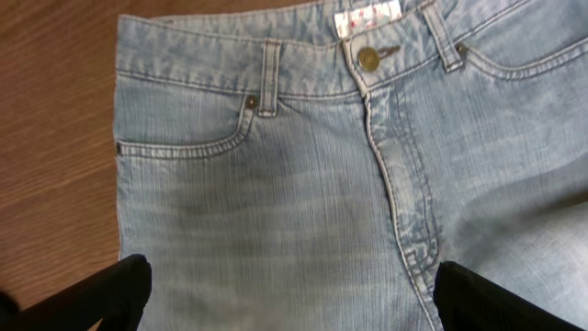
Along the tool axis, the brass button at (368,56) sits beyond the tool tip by 16.9 cm.
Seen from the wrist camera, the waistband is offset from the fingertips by 7.6 cm left.
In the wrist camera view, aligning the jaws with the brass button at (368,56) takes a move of 5.6 cm right and 4.8 cm up.
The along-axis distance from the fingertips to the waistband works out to 17.9 cm.
